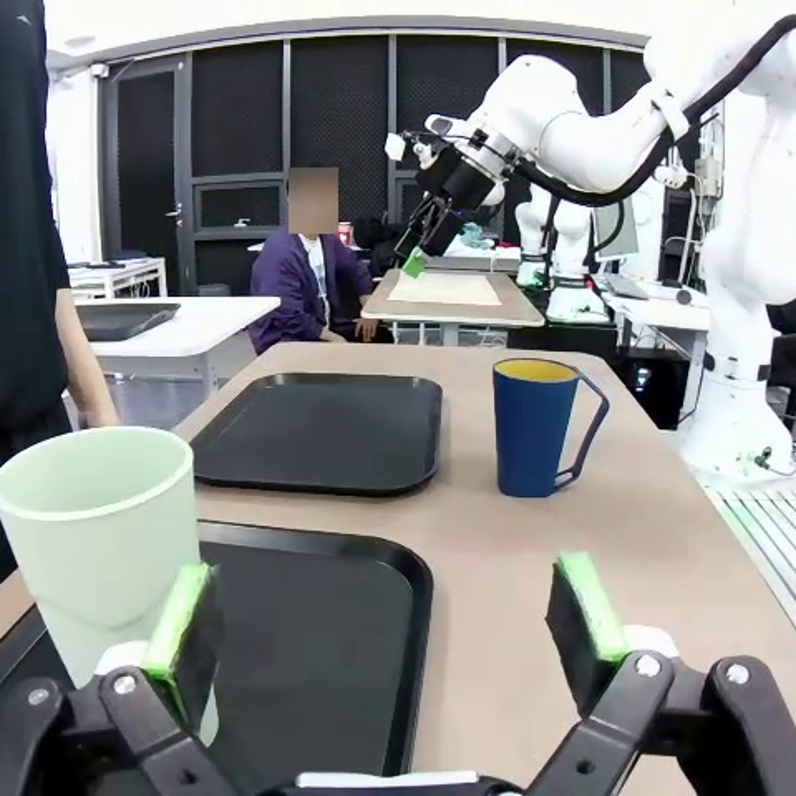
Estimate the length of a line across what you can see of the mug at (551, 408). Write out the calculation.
Real size ≈ 12.3 cm
Endpoints: (550, 361), (555, 492)
Size in the image = √((555 − 550)² + (492 − 361)²) = 131 px
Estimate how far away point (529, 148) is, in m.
0.699
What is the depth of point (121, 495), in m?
0.265
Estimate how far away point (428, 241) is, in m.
0.732
